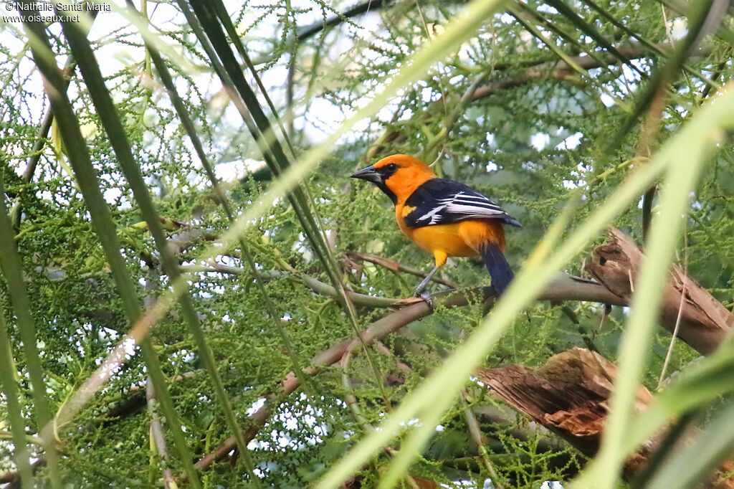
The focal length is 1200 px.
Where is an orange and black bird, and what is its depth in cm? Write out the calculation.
Location: (444, 216)
Opposite edges: (375, 163), (512, 270)
Apparent size = sqrt((512 - 375)^2 + (270 - 163)^2) = 174 px
Actual size: about 23.3 cm
Depth = focal length * actual size / apparent size = 1200 * 23.3 / 174 = 160.7 cm
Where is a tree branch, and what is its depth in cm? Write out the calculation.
Location: (397, 324)
Opposite edges: (184, 478), (595, 283)
Apparent size = sqrt((595 - 184)^2 + (478 - 283)^2) = 455 px
Actual size: about 47.6 cm
Depth = focal length * actual size / apparent size = 1200 * 47.6 / 455 = 125.5 cm
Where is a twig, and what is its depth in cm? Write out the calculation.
Location: (399, 267)
Opposite edges: (346, 254), (458, 286)
Apparent size = sqrt((458 - 346)^2 + (286 - 254)^2) = 116 px
Actual size: about 13.3 cm
Depth = focal length * actual size / apparent size = 1200 * 13.3 / 116 = 137.6 cm
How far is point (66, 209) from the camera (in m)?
1.123
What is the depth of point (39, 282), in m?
1.118
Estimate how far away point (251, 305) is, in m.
1.160
